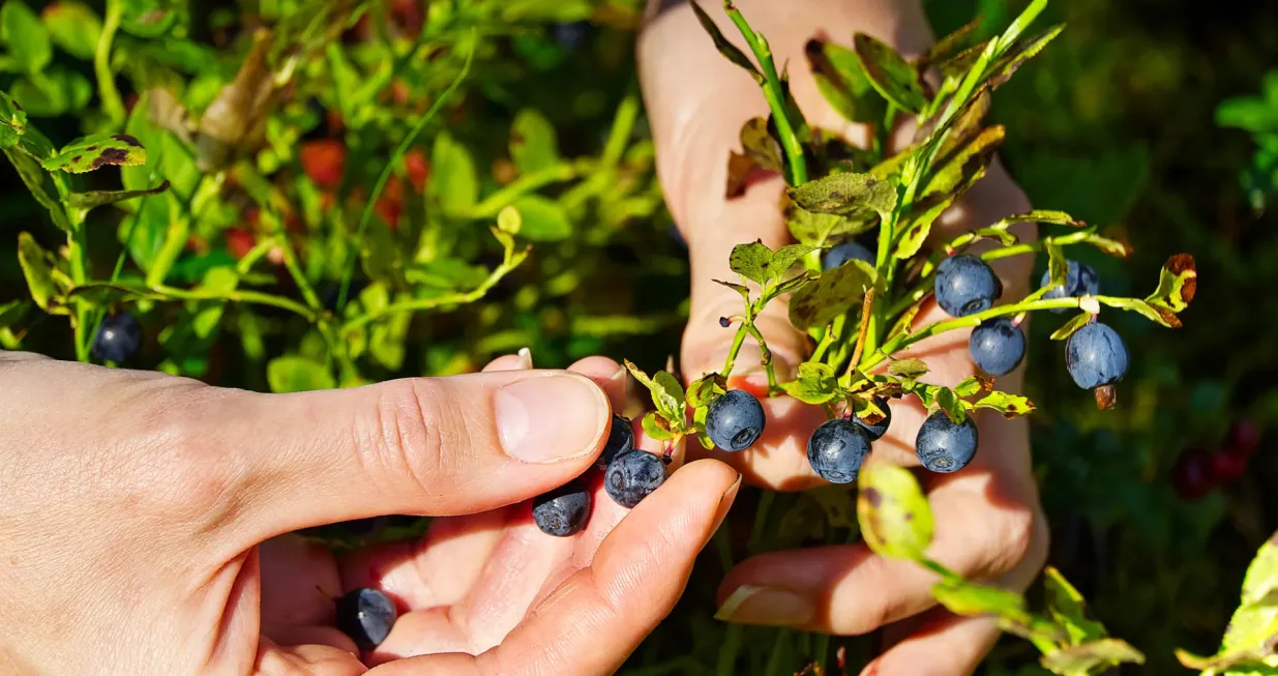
**Question:** What is the real-world size of the green leaf seen at (846,195) at its longest?
**Answer:** ~18 millimeters.

**Question:** Please tell me the depth of the green leaf seen at (846,195) as seen from the camera.
**Answer:** ~257 millimeters.

